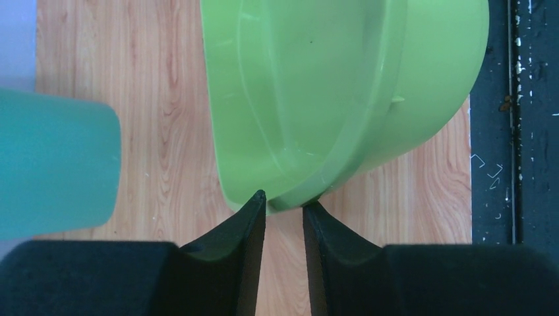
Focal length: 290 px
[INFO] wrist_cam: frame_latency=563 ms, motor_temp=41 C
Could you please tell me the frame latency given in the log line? 563 ms
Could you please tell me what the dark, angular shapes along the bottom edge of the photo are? They are the black jaws of a gripper.
I'd like to know the distance between the spot at pixel x=519, y=79 and the teal container at pixel x=53, y=165. 517 mm
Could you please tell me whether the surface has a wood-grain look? Yes, it does.
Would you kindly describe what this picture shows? A black gripper reaches toward a light green, hollow plastic object above a wood-grain surface, with a teal object to the left and a dark strip along the right edge.
